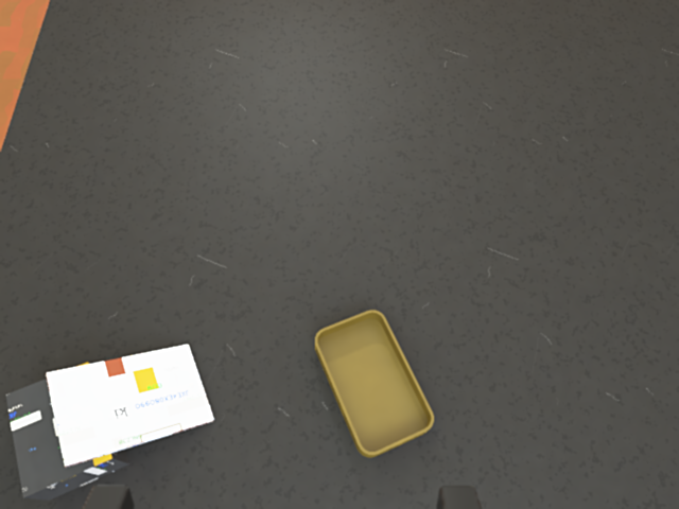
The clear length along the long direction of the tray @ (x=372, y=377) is 0.12 meters.
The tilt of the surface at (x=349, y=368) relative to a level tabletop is 0°.
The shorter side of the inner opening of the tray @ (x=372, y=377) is 0.07 meters.
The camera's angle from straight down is 28°.
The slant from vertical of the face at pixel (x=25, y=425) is 90°.
